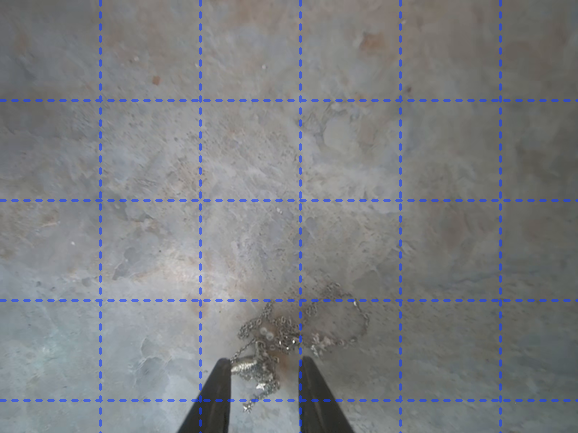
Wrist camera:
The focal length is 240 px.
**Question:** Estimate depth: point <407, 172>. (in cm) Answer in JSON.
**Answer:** {"estimate_cm": 11}

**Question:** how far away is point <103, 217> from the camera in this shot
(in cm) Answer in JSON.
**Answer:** {"estimate_cm": 11}

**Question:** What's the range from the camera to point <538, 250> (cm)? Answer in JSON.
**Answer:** {"estimate_cm": 11}

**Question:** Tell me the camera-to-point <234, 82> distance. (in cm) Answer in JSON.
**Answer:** {"estimate_cm": 11}

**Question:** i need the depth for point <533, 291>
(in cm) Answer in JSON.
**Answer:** {"estimate_cm": 11}

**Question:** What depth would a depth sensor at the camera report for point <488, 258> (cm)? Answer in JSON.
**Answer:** {"estimate_cm": 11}

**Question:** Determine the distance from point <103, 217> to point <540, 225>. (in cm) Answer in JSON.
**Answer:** {"estimate_cm": 19}

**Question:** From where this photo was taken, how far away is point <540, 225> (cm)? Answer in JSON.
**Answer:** {"estimate_cm": 11}

